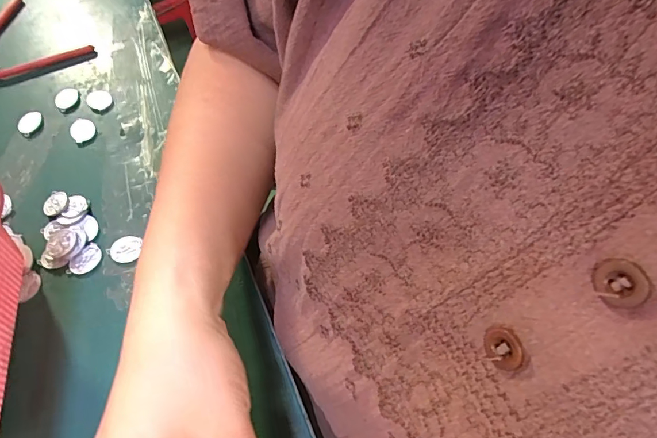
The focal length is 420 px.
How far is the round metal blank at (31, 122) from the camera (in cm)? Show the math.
Edges: (17, 124), (43, 124)
Physical size ≈ 2.5 cm
Apparent size = 43 - 17 = 26 px
Depth = focal length * physical size / apparent size = 420 * 2.5 / 26 = 40.4 cm
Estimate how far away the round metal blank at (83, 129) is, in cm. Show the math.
Edges: (69, 131), (96, 131)
Physical size ≈ 2.5 cm
Apparent size = 96 - 69 = 27 px
Depth = focal length * physical size / apparent size = 420 * 2.5 / 27 = 38.9 cm
